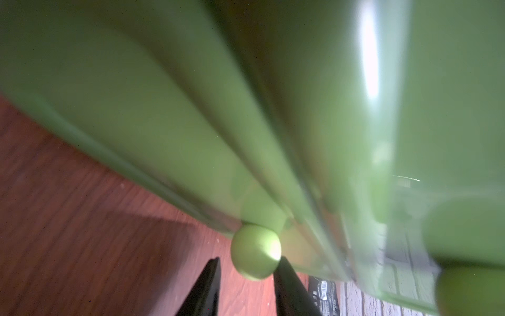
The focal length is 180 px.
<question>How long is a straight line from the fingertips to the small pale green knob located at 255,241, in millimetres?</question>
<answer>About 25 millimetres from the small pale green knob located at 255,241.</answer>
